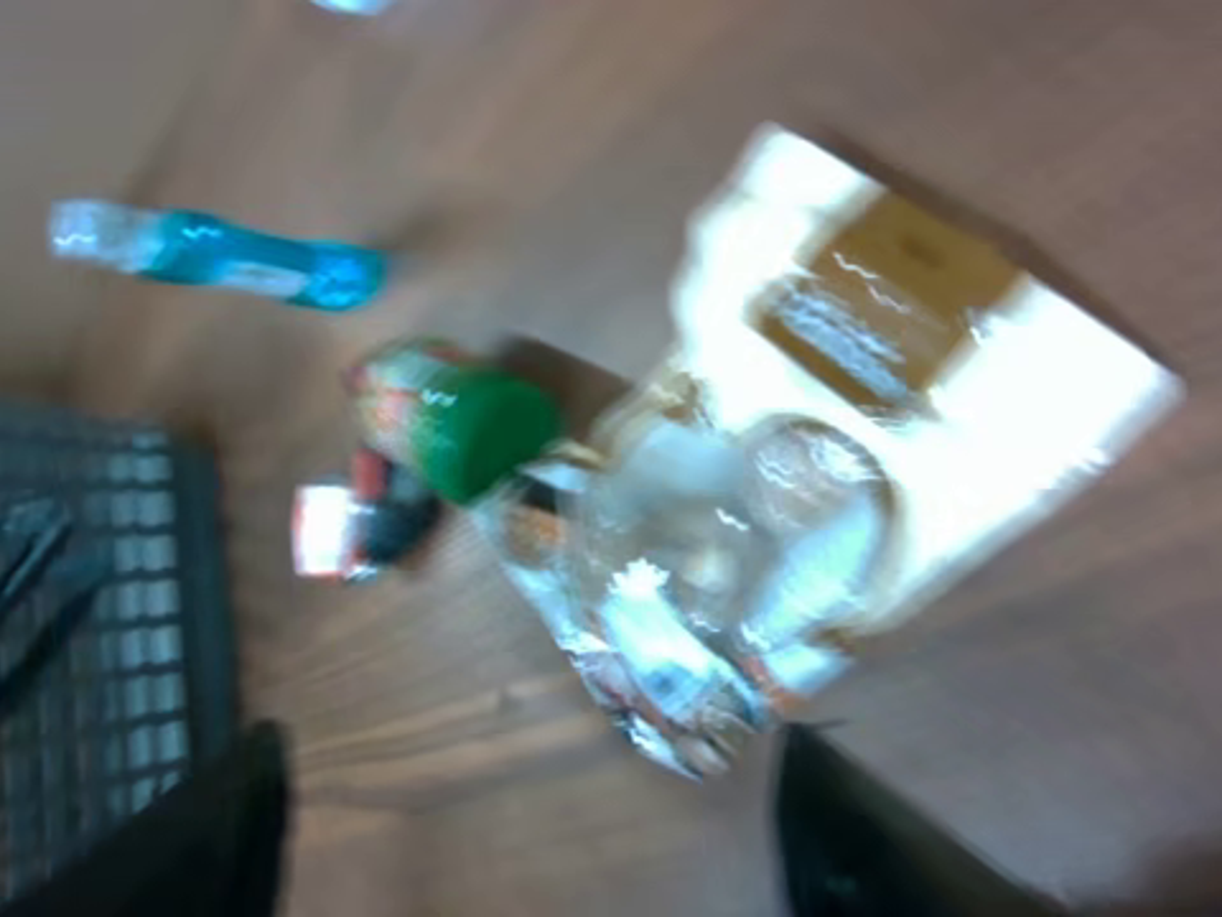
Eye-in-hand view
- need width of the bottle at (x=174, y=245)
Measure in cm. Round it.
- approx. 4 centimetres
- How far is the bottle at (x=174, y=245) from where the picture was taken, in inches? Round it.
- approx. 18 inches
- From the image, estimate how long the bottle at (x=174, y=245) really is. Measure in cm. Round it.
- approx. 18 centimetres
